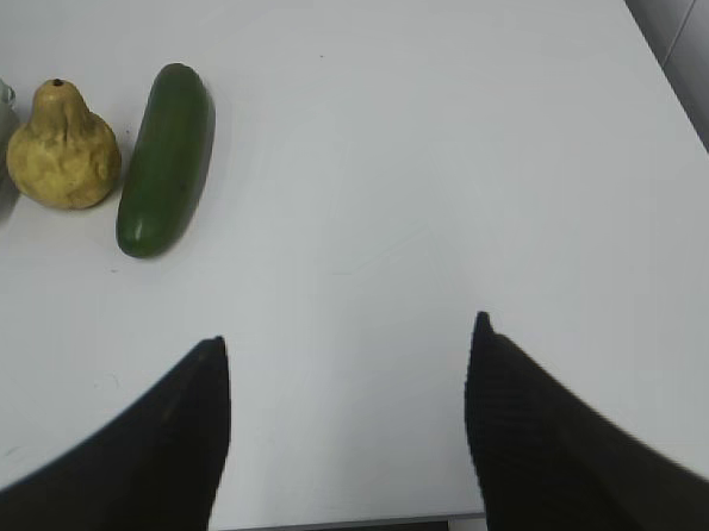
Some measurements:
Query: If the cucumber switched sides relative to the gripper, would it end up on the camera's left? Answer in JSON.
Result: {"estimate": "no"}
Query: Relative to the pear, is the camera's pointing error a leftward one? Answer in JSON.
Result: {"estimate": "no"}
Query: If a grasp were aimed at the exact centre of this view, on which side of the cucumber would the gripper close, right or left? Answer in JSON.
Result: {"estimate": "right"}
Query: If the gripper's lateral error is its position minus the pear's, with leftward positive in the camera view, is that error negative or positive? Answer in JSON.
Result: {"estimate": "negative"}
